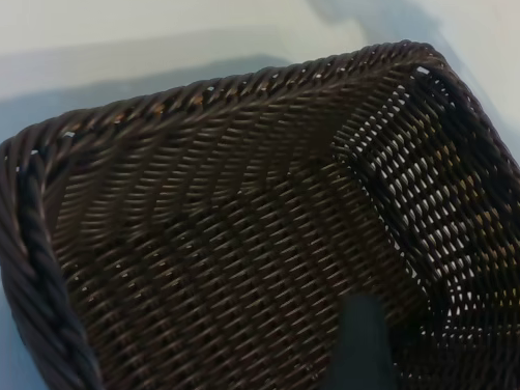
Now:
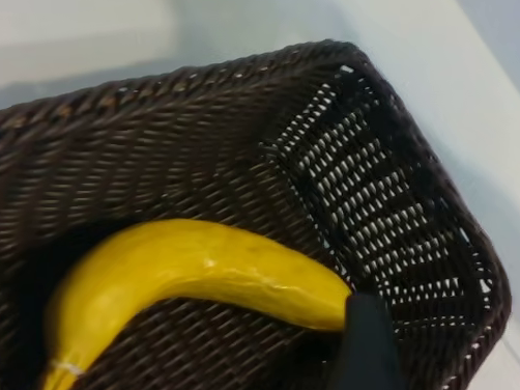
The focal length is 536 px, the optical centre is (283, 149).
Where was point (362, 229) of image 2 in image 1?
[433, 232]
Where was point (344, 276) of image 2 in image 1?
[414, 279]
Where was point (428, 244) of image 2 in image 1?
[503, 250]
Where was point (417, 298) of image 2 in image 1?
[491, 304]
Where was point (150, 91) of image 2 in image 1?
[235, 90]
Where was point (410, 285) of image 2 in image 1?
[484, 291]
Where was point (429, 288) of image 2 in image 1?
[504, 295]
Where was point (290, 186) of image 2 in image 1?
[361, 186]
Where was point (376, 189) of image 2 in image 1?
[450, 192]
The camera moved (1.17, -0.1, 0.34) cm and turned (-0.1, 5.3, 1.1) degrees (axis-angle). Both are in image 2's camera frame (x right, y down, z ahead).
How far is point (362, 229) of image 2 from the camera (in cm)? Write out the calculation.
In image 1: (433, 232)
Lens distortion: small
Without the rotation = (433, 232) rotated by (0.1, -5.3, -1.1) degrees = (382, 227)
Shift in x = 382 − 362 = 20 px
Pixels from centre = 382 − 283 = 99 px
Depth = (focal length × move right − pixels from centre × move ahead) / shift = (536 × 1.17 − 99 × 0.34) / 20 = (627.12 − 33.66) / 20 = 593.46 / 20 = 29.7 cm
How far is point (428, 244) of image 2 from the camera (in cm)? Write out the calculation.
In image 1: (503, 250)
Lens distortion: small
Without the rotation = (503, 250) rotated by (0.1, -5.3, -1.1) degrees = (449, 242)
Shift in x = 449 − 428 = 21 px
Pixels from centre = 449 − 283 = 166 px
Depth = (focal length × move right − pixels from centre × move ahead) / shift = (536 × 1.17 − 166 × 0.34) / 21 = (627.12 − 56.44) / 21 = 570.68 / 21 = 27.2 cm
